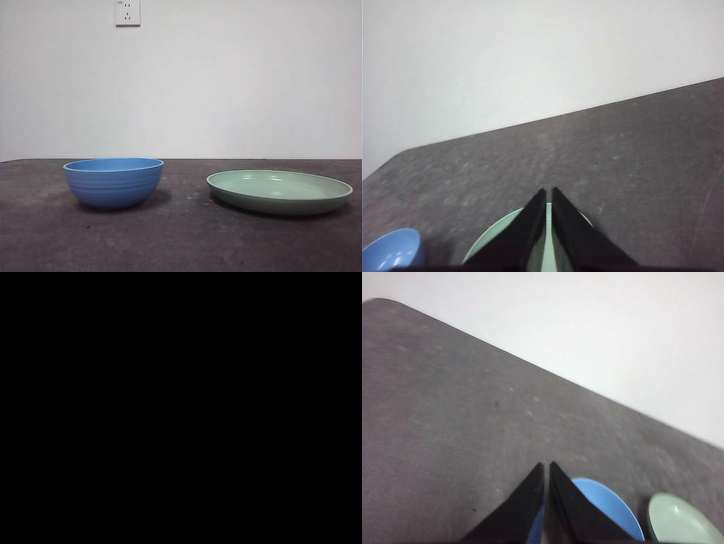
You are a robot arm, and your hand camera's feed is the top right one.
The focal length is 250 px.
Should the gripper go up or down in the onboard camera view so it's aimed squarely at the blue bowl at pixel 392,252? down
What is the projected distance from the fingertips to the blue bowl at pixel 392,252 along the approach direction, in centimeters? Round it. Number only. 23
